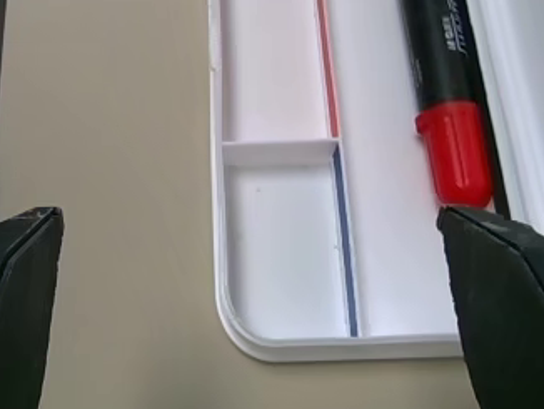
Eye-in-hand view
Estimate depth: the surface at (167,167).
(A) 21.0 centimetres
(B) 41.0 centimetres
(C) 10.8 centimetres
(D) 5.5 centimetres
A
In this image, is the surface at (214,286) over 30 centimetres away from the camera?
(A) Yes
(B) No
B
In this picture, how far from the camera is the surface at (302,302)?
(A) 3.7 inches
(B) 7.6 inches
B
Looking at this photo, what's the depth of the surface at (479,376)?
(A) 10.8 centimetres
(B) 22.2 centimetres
A
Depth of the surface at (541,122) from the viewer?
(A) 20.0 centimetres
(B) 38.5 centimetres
A
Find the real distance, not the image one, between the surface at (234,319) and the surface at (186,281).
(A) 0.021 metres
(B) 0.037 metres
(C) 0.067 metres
A
